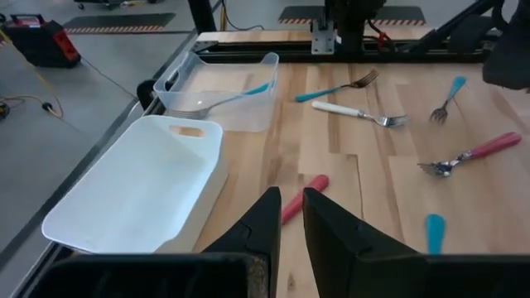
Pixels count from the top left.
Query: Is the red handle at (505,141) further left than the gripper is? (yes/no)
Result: no
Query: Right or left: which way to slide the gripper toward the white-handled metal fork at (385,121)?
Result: Right!
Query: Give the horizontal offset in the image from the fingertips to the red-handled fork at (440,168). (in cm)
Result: Maybe 23.2 cm right.
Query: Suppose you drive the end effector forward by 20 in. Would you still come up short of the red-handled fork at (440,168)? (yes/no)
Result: no
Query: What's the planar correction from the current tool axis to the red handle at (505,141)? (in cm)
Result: The in-plane displacement from the gripper axis to the red handle at (505,141) amounts to 33.8 cm right and 6.3 cm down.
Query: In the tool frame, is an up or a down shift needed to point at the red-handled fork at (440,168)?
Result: To aim directly at the red-handled fork at (440,168), the end effector must shift, in its own frame, down.
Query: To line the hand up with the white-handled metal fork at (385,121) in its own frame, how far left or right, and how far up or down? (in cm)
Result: The gripper should go 18.6 cm right and 5.0 cm down.
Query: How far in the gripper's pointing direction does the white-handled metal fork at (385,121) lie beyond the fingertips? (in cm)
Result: About 34.2 cm along the axis.
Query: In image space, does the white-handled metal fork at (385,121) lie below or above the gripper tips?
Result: In the frame, the white-handled metal fork at (385,121) is above the gripper tips.
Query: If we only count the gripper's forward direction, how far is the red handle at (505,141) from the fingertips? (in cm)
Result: About 27.6 cm along the axis.
